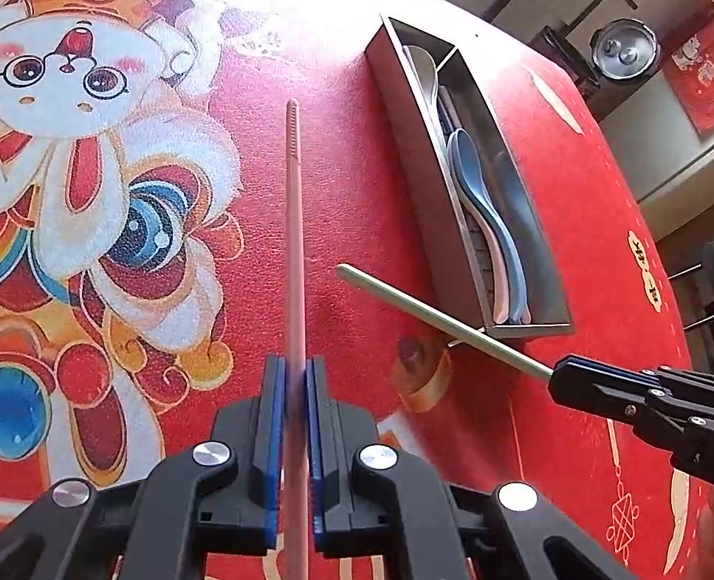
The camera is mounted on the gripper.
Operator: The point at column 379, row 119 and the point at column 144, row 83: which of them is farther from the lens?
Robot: point at column 379, row 119
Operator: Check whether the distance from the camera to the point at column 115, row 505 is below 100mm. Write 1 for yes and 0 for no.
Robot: 1
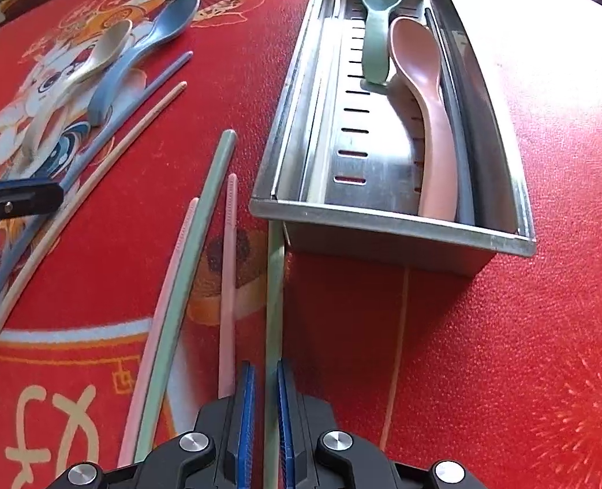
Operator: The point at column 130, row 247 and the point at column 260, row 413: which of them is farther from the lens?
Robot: point at column 130, row 247
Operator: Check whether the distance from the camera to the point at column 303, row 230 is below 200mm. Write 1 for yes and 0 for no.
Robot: 1
